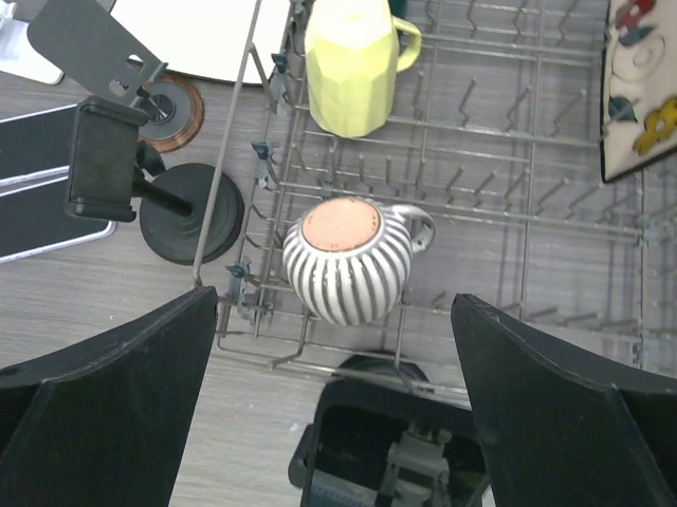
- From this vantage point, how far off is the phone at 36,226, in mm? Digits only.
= 442
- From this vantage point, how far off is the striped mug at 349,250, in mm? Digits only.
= 289
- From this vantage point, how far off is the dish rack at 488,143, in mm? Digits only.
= 440
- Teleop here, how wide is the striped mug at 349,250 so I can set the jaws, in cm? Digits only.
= 9.6
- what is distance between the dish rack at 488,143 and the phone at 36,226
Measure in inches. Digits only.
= 19.4
